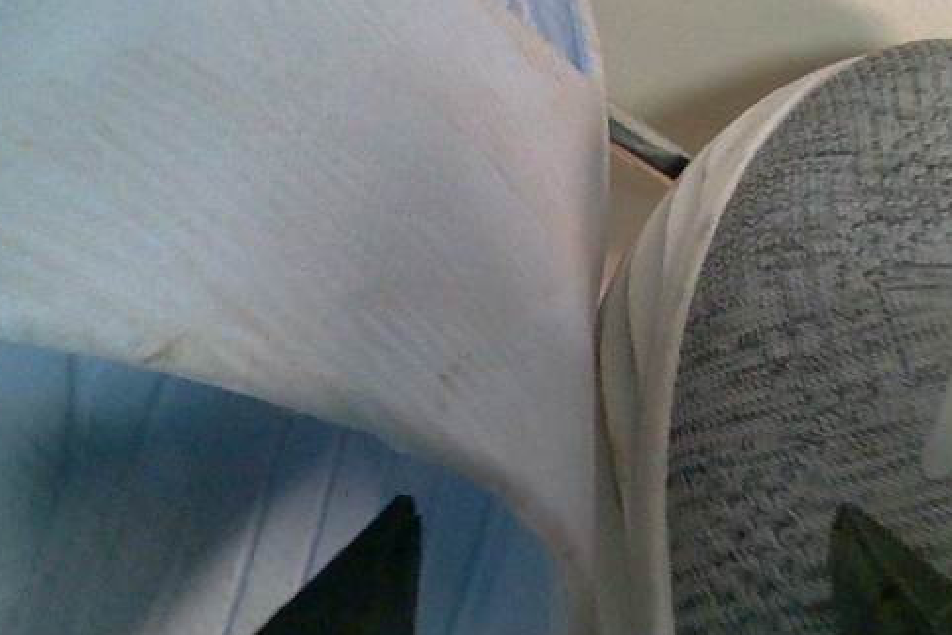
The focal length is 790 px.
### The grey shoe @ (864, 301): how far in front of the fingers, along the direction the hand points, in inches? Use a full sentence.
In the gripper's forward direction, the gap from the tips to the grey shoe @ (864, 301) measures 1.3 inches.

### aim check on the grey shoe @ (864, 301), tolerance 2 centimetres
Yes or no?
no

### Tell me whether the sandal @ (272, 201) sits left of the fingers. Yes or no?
yes

